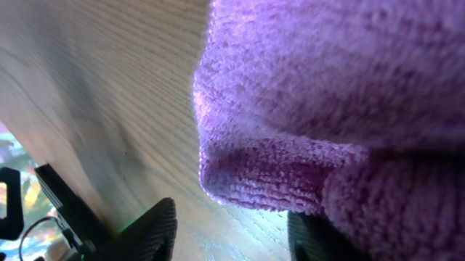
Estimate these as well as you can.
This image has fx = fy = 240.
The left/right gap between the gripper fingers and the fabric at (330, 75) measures 2.8 centimeters right.
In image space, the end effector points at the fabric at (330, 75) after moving up.
